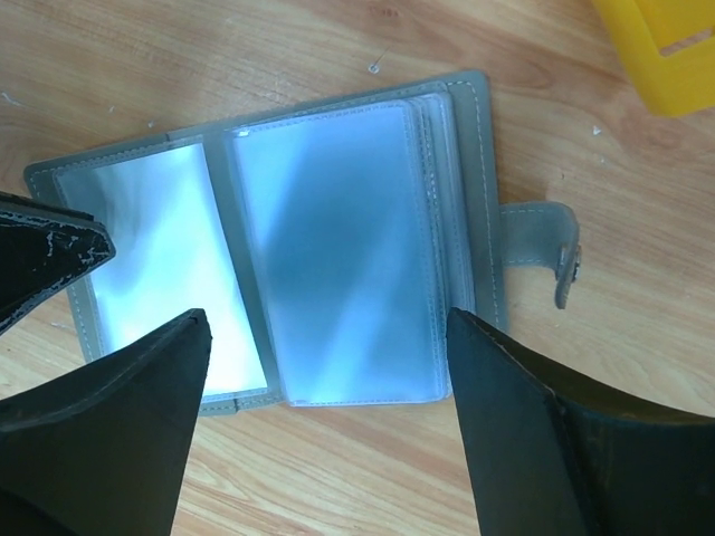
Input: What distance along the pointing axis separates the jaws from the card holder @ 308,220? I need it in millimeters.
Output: approx. 25 mm
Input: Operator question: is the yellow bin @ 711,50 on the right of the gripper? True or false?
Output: true
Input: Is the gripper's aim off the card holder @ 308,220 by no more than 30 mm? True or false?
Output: true
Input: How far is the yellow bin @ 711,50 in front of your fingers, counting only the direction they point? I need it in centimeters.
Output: approx. 1.5 cm
